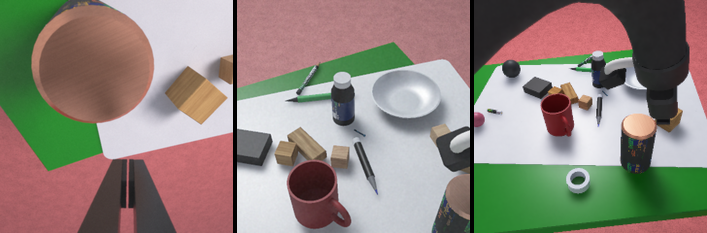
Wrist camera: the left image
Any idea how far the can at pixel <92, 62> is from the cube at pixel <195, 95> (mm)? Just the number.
153
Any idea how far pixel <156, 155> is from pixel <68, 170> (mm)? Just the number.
658
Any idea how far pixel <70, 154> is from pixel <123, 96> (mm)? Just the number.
201
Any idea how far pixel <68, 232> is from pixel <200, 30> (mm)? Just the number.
2069
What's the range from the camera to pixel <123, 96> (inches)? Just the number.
4.6
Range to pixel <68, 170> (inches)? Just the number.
57.3
